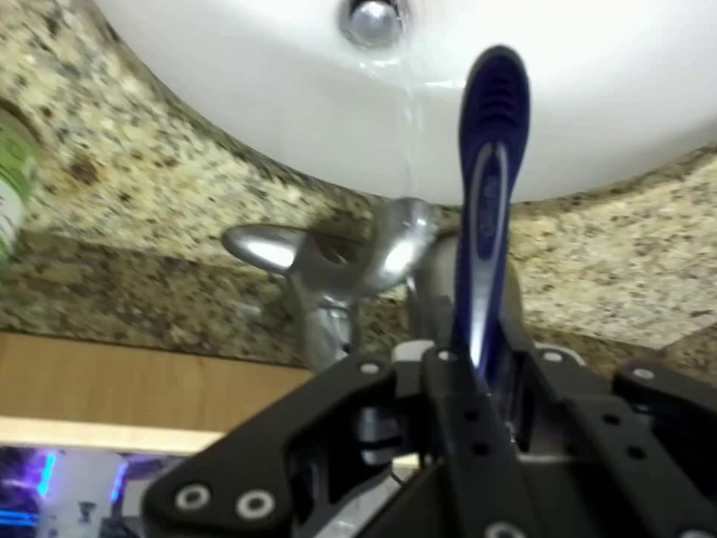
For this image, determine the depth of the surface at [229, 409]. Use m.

~0.401 m

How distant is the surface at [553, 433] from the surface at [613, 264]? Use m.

~0.395 m

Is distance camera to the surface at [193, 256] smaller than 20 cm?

no

